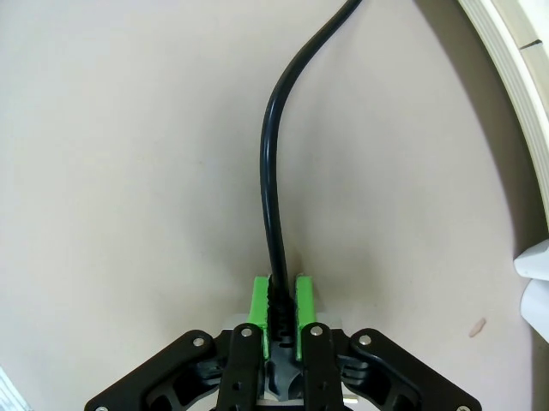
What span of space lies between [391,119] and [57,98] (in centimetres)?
19.0

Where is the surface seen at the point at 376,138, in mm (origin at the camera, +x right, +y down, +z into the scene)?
(52, -38, 151)

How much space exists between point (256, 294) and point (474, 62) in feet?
0.594

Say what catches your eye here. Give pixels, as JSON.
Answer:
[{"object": "cable", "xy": [272, 171]}]

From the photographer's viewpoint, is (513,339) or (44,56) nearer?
(44,56)

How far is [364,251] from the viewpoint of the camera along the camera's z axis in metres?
0.159

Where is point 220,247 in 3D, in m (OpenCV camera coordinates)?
(-0.028, 0.017, 0.157)

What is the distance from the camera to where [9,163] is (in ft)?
0.481

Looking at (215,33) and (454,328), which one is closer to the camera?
(215,33)

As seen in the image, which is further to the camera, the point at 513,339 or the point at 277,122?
the point at 513,339

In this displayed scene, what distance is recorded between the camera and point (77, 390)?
16.9 centimetres

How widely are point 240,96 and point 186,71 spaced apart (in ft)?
0.105

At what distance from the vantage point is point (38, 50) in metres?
0.137

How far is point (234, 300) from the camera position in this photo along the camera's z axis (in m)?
0.161

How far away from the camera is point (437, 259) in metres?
0.161

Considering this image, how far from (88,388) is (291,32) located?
0.863 feet

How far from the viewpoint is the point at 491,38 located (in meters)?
0.104

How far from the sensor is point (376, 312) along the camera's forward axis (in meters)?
0.164
